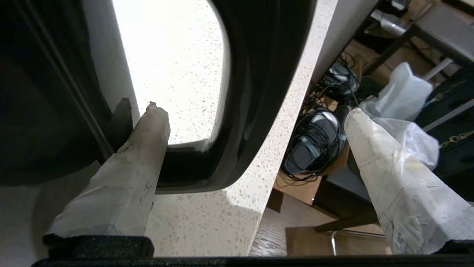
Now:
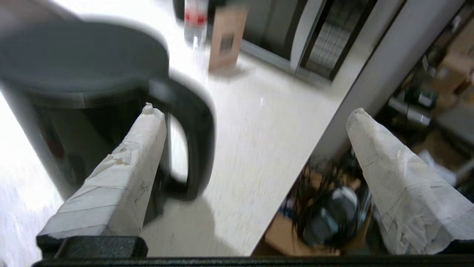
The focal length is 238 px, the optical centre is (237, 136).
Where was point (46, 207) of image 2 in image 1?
out of view
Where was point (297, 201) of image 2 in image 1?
hidden
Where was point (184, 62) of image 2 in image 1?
out of view
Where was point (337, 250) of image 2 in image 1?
[319, 177]
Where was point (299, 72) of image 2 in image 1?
out of view
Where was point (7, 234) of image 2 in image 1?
out of view
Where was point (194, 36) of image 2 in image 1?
out of view
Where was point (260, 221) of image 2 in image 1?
[257, 192]
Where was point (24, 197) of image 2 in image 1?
out of view
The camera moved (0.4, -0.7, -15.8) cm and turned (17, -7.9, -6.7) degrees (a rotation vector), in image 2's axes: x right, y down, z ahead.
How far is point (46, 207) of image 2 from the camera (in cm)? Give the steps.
Match in image 1: out of view, so can't triangulate
Depth ≈ 29.4 cm
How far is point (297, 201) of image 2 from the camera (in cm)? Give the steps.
Match in image 1: hidden, so can't triangulate
Depth ≈ 105.0 cm
